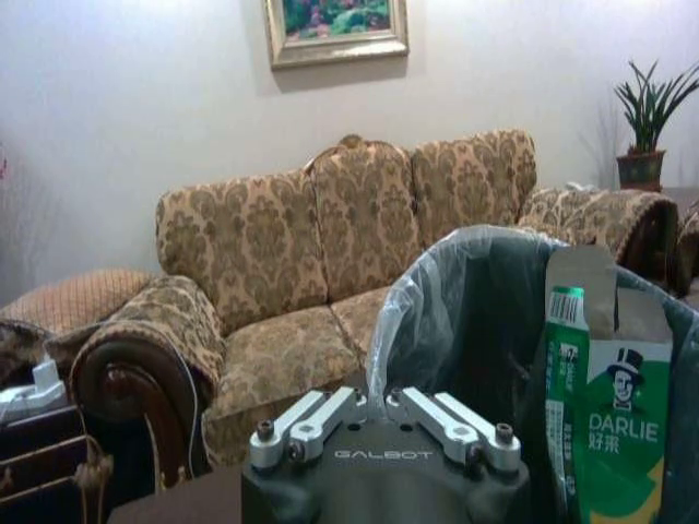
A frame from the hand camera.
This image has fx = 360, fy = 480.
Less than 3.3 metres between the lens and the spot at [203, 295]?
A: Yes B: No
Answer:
A
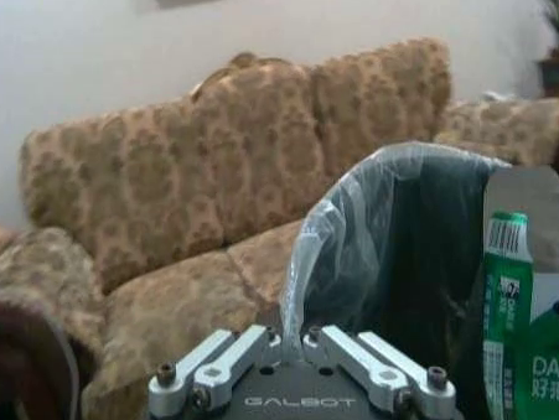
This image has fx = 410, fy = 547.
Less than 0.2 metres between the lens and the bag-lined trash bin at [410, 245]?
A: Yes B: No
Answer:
B
